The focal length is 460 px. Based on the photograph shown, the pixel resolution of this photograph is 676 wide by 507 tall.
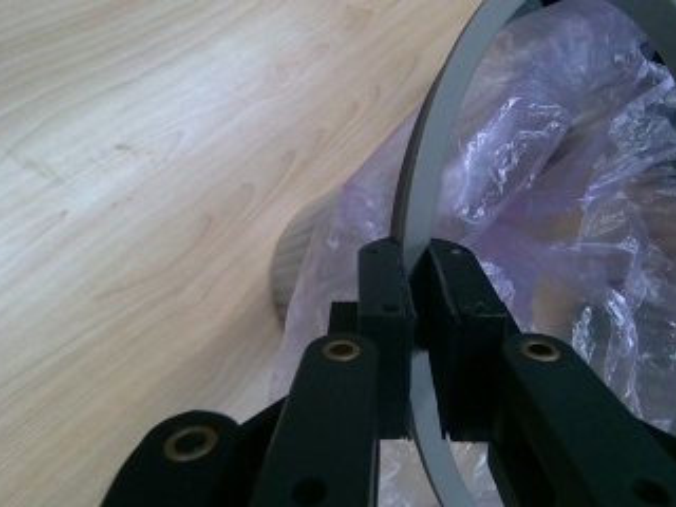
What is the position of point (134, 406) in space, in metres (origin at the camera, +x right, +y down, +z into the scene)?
(-0.143, 0.108, 0.332)

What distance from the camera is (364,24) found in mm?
444

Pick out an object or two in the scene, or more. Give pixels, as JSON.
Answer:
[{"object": "bag", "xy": [577, 180]}]

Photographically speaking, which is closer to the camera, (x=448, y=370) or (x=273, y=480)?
(x=273, y=480)

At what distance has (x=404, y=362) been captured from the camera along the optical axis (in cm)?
8.0

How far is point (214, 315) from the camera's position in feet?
1.182

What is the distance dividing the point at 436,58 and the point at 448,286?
458 mm

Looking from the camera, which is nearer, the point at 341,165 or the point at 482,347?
the point at 482,347

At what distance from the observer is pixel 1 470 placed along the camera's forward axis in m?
0.298

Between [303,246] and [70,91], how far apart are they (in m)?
0.194

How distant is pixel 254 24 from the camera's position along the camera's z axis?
1.295 ft

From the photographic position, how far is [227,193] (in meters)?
0.372

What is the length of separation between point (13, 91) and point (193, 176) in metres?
0.122

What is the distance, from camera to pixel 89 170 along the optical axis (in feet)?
1.089

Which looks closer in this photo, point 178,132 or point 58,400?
point 58,400

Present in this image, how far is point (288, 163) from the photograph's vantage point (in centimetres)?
39.8

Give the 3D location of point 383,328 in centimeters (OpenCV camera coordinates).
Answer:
(0.8, 1.3, 7.9)
